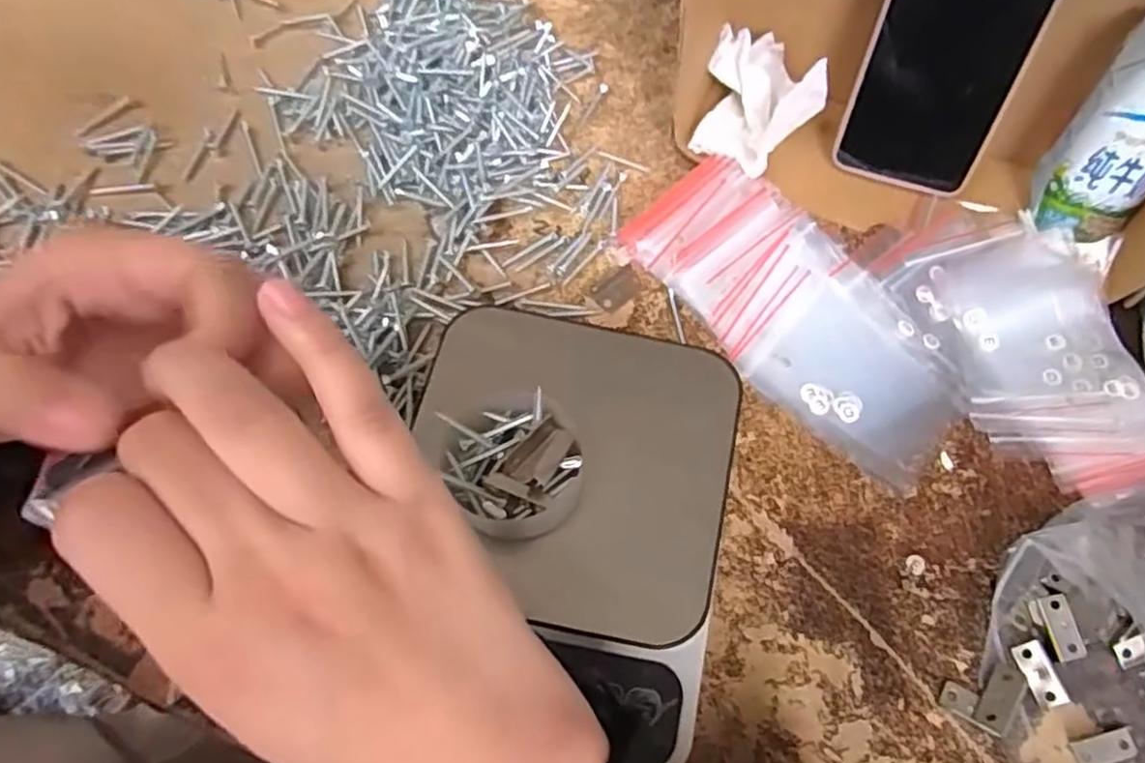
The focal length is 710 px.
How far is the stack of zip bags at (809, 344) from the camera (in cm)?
37.1
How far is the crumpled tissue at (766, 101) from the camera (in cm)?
40.4
